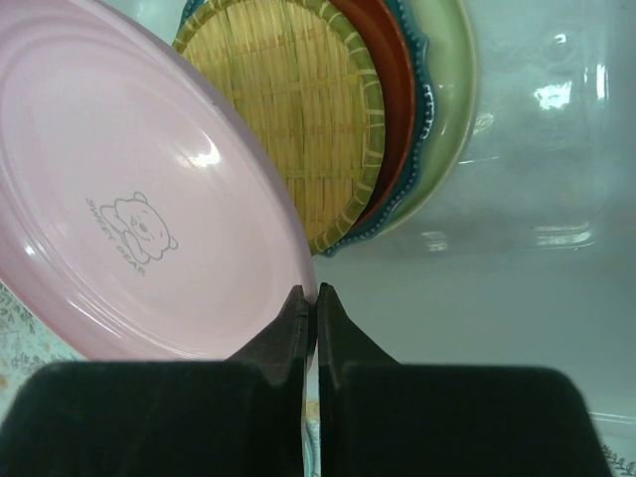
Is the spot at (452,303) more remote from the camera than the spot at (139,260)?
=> yes
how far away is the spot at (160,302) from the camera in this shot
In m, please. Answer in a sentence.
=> Seen from the camera, the spot at (160,302) lies at a depth of 0.204m.
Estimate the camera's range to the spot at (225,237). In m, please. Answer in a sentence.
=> The spot at (225,237) has a depth from the camera of 0.160m.
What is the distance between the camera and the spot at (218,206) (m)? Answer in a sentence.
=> The camera is separated from the spot at (218,206) by 0.153m.
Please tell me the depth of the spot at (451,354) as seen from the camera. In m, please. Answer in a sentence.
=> The spot at (451,354) sits 0.297m from the camera.
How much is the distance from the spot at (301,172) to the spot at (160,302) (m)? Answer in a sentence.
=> The distance separating the spot at (301,172) and the spot at (160,302) is roughly 0.119m.
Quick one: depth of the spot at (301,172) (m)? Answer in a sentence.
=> The photo places the spot at (301,172) at a depth of 0.259m.
